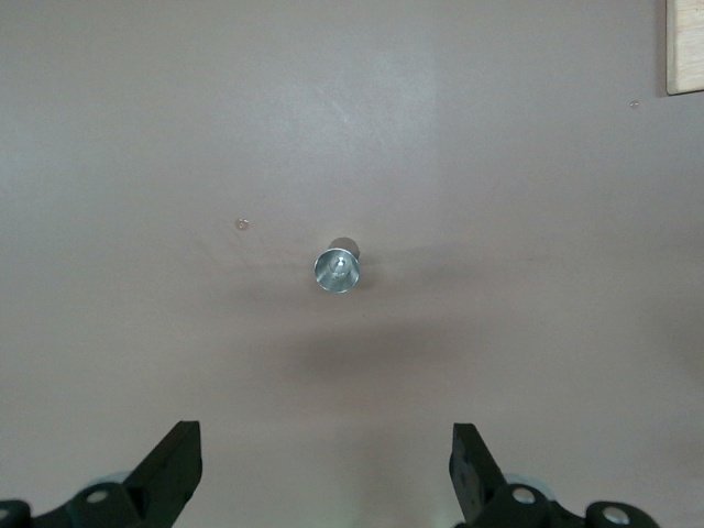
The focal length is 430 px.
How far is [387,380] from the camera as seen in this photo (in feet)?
1.946

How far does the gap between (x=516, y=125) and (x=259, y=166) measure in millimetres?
325

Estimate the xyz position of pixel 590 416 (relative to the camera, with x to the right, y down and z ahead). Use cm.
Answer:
(33.2, 20.9, 59.8)

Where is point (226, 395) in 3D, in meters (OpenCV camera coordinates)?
(-0.184, 0.179, 0.601)

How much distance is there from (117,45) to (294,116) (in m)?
0.230

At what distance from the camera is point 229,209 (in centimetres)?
55.0

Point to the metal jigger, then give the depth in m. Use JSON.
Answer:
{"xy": [337, 268], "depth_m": 0.450}

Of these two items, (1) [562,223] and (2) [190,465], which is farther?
(1) [562,223]

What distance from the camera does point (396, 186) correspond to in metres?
0.542

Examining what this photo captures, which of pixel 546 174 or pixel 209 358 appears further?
pixel 209 358

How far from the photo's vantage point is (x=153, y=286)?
57.2 cm

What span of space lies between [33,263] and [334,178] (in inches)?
16.58

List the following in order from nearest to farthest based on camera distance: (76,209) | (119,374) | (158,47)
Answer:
(158,47), (76,209), (119,374)

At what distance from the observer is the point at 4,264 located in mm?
567

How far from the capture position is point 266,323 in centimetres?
57.9

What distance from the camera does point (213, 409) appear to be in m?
0.605

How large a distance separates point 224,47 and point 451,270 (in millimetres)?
395

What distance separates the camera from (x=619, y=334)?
22.62 inches
